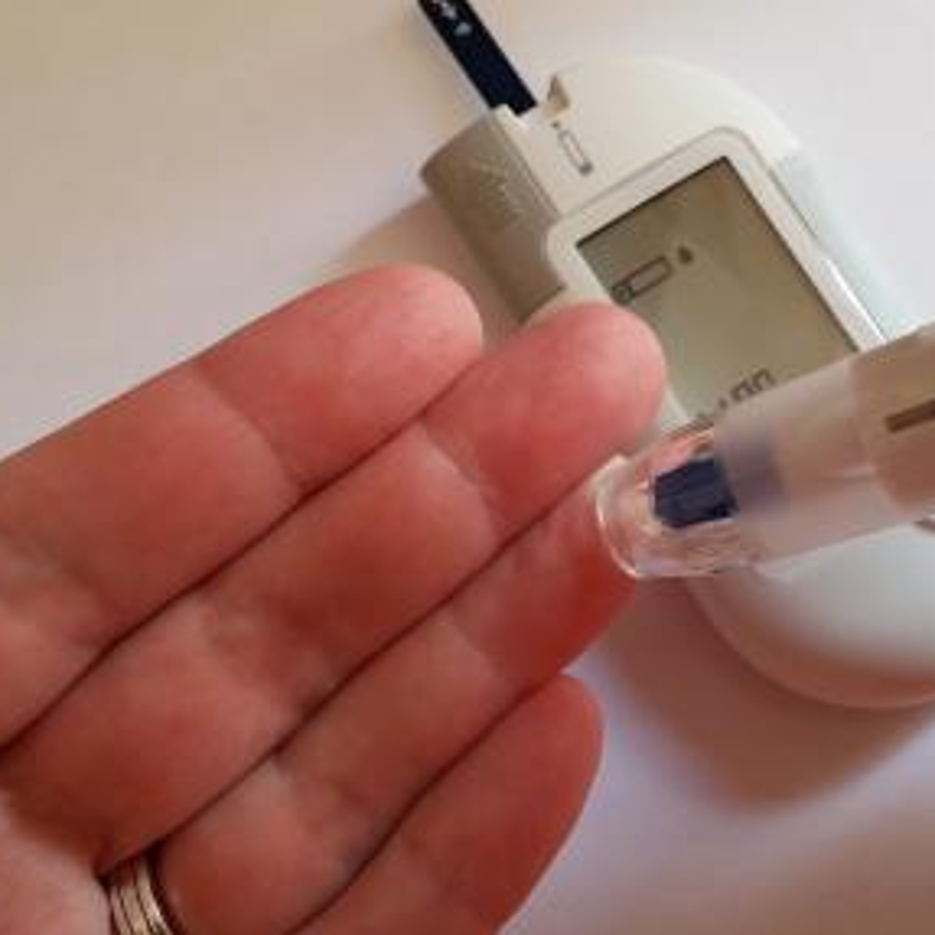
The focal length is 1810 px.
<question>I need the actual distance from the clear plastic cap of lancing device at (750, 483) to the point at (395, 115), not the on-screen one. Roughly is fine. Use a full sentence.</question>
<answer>The straight-line distance between the clear plastic cap of lancing device at (750, 483) and the point at (395, 115) is 3 inches.</answer>
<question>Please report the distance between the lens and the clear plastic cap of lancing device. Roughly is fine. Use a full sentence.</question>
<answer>The clear plastic cap of lancing device sits 7 inches from the camera.</answer>
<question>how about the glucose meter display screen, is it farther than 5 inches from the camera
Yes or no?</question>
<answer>yes</answer>
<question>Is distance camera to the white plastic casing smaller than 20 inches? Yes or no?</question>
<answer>yes</answer>
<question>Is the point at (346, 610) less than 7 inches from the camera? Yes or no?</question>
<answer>no</answer>
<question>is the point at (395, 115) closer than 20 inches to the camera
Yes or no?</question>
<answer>yes</answer>
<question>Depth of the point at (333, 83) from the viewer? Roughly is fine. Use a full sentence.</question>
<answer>From the lens, the point at (333, 83) is about 9 inches away.</answer>
